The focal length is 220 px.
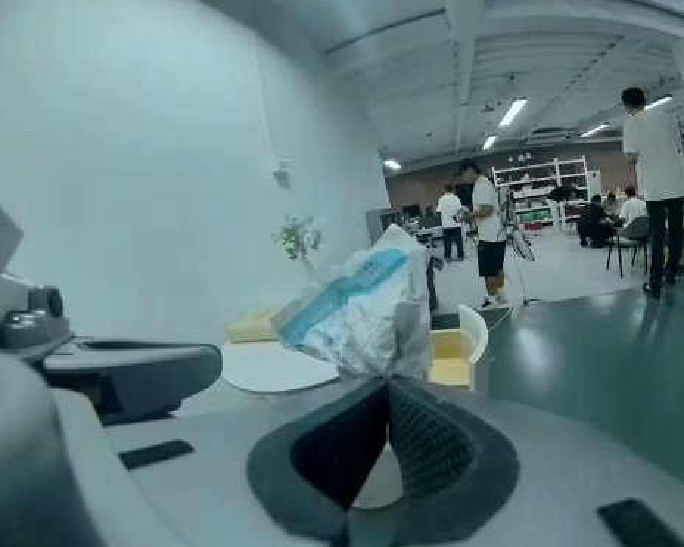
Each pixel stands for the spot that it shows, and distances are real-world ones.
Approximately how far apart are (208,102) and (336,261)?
1.050m

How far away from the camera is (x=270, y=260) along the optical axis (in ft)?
3.135

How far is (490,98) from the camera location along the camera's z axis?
7.931 ft

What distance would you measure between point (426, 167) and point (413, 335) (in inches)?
199.74

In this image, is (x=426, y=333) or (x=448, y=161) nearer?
(x=426, y=333)

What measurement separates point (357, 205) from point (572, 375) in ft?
6.114

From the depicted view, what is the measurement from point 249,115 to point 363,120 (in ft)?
5.920

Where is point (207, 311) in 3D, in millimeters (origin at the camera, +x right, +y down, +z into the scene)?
(-438, 122, 687)

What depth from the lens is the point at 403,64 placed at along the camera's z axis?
1.825m

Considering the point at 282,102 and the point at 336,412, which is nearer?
the point at 336,412

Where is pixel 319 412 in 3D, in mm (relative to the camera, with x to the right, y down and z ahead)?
(-10, 51, 75)

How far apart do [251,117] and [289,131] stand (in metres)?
0.280

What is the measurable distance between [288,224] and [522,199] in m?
5.287

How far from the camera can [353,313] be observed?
117 mm

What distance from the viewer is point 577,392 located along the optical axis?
0.593 meters

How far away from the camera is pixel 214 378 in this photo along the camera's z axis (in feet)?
0.472

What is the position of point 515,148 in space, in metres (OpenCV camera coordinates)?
(3.753, -2.877, 3.621)

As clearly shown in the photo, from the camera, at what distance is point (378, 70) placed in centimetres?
193.0

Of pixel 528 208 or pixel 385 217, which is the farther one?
pixel 528 208

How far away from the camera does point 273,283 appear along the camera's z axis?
95.5cm

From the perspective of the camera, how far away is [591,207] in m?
2.213

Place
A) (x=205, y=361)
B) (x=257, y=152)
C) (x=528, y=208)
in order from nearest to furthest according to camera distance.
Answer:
(x=205, y=361) → (x=257, y=152) → (x=528, y=208)

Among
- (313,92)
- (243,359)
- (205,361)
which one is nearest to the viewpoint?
(205,361)
